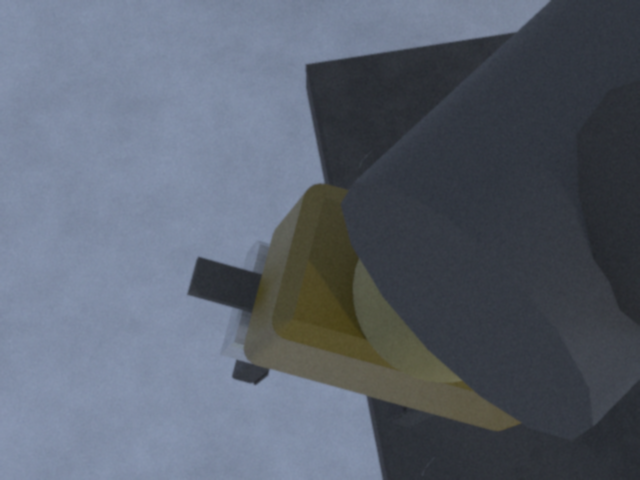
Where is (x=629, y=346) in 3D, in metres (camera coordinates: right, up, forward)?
(0.053, -0.018, 0.382)

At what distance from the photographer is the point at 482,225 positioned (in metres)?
0.373

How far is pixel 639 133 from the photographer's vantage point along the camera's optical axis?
0.369 metres

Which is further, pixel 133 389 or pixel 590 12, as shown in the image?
pixel 133 389

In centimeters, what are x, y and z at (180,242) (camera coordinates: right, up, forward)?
(-12.7, -0.2, 202.4)

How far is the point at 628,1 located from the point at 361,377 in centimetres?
18.4

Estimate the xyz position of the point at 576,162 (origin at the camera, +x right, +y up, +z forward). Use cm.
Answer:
(4.4, 1.3, 37.8)

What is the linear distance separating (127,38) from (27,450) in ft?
1.382

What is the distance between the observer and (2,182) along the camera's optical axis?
2.050 metres

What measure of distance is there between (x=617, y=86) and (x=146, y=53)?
1743 millimetres

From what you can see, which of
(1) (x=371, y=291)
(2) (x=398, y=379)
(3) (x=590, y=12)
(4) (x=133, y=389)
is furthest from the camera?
(4) (x=133, y=389)

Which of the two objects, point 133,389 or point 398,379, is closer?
point 398,379

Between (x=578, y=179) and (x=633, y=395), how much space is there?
2.317 ft

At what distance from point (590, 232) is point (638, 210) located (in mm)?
13

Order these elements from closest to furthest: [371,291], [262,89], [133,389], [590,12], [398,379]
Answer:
[590,12] < [371,291] < [398,379] < [133,389] < [262,89]

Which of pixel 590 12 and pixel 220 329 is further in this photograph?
pixel 220 329

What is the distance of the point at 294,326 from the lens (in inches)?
20.76

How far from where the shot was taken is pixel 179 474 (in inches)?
75.97

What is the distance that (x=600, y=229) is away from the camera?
372 millimetres

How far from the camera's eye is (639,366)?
0.391 m

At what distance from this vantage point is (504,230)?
14.67 inches

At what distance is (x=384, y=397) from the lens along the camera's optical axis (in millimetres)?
579

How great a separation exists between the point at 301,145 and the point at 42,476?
0.394m
